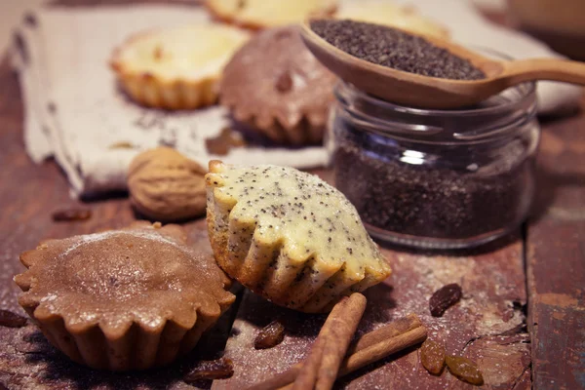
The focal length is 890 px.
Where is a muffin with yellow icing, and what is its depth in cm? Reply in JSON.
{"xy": [290, 237], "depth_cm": 29.4}
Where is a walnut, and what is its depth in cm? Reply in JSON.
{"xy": [167, 185], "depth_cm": 36.3}
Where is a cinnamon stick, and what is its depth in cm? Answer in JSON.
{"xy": [382, 350], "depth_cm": 29.8}
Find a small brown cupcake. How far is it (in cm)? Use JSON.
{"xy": [122, 294], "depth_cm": 28.7}
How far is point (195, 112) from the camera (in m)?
0.459
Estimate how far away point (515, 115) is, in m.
0.353
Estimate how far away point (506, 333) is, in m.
0.314
